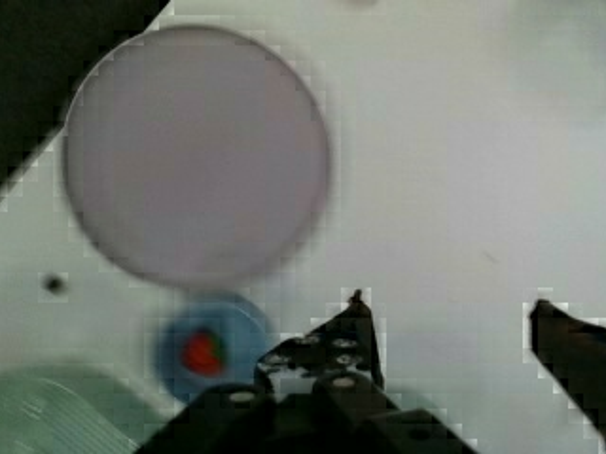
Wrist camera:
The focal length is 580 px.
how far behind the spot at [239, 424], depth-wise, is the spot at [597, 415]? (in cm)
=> About 4.2 cm
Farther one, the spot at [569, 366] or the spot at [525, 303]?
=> The spot at [525, 303]
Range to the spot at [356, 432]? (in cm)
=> About 8.8 cm
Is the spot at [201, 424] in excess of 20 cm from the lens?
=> No
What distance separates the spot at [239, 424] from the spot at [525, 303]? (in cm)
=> About 45.5 cm
